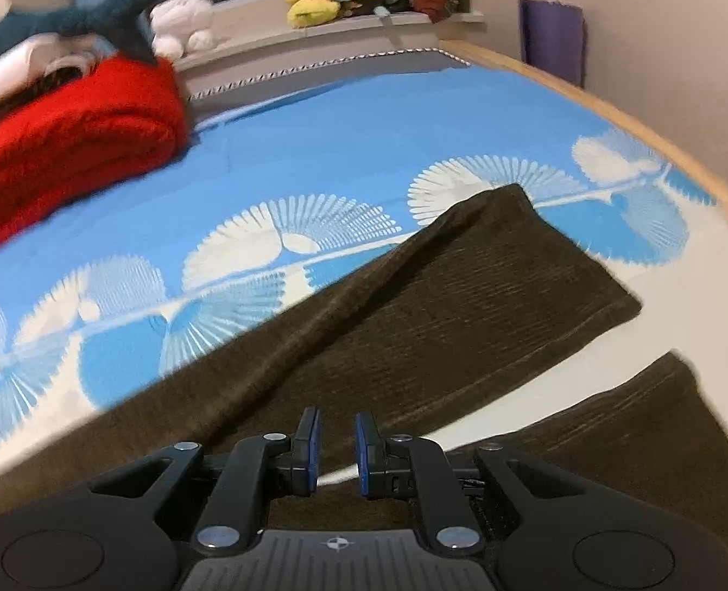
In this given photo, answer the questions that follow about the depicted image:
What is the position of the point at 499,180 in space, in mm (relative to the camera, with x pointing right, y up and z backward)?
(195, 167, -550)

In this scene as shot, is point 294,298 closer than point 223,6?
Yes

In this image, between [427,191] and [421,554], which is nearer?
[421,554]

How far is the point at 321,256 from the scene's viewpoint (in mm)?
469

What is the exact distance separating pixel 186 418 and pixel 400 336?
8.07 inches

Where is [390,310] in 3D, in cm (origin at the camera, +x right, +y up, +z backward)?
(2.5, -1.4, -39.0)

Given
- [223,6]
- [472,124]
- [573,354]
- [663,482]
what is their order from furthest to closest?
[223,6], [472,124], [573,354], [663,482]

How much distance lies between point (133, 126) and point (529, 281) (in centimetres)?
72.4

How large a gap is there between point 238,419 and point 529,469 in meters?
0.290

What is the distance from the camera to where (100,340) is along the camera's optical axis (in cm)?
41.3

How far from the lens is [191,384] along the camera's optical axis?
1.142ft

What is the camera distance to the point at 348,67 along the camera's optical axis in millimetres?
1085

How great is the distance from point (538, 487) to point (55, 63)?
3.372 feet

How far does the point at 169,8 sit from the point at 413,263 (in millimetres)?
1224

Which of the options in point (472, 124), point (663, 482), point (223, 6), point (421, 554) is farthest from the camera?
point (223, 6)

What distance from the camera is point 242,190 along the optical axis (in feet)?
1.991

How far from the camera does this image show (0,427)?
1.069ft

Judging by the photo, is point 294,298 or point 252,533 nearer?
point 252,533

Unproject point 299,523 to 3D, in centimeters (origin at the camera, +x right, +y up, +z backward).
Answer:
(-4.4, -16.1, -25.3)

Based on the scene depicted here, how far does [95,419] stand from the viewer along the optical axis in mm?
329

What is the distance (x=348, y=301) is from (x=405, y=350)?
0.263 feet

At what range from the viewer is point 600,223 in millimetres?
462

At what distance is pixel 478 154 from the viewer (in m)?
0.612
